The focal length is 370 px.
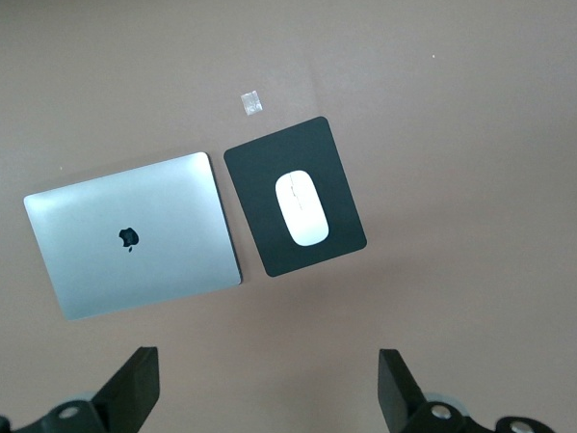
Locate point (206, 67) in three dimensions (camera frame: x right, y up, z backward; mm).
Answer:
(-119, 217, -541)

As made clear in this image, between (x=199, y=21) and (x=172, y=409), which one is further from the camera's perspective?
(x=172, y=409)

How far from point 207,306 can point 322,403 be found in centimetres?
25.0

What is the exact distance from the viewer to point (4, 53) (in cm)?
55.8

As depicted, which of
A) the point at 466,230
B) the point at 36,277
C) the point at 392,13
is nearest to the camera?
the point at 392,13

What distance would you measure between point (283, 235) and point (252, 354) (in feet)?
0.67

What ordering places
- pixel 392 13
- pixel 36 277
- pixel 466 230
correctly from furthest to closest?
pixel 36 277 → pixel 466 230 → pixel 392 13

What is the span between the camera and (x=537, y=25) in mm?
501

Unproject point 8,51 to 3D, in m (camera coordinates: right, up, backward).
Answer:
(-0.418, 0.245, -0.557)

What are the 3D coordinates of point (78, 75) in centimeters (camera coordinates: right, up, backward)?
(-31.3, 21.0, -55.6)

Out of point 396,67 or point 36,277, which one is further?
point 36,277

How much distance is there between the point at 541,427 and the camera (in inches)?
3.66

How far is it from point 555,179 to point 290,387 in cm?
51.6

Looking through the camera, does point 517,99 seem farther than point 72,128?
No

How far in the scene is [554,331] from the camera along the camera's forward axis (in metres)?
0.57

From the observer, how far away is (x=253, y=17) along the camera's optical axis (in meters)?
0.53

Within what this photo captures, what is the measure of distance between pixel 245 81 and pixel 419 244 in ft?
1.16

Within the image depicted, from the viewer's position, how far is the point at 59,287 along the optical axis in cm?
60.3

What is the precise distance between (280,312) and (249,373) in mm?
120

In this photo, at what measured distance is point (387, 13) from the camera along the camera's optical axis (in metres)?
0.51

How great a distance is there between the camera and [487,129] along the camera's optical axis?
52.7 cm

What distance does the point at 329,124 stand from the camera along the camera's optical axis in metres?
0.54

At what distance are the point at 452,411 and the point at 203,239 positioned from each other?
0.50 m
